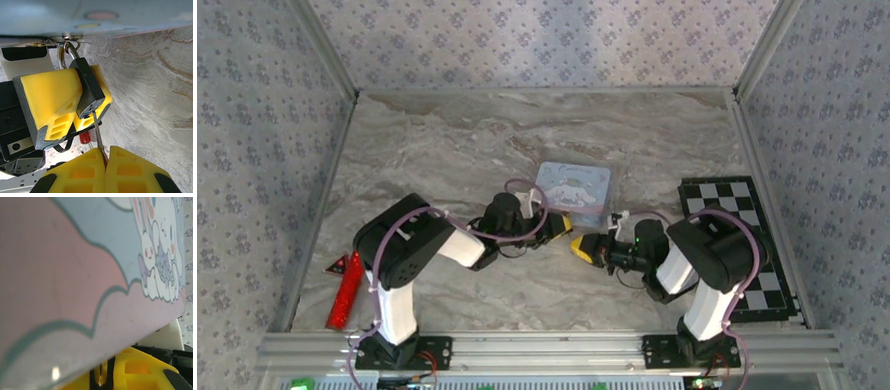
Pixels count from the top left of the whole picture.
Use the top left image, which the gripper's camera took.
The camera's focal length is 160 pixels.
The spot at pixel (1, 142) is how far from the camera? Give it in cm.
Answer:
13.7
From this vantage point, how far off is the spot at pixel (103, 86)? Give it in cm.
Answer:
10.0
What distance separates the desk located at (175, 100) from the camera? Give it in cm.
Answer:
9.4
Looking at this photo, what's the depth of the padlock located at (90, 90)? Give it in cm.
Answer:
8.7
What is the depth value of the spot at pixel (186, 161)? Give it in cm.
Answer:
9.3
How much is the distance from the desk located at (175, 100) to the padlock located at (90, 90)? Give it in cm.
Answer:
5.3
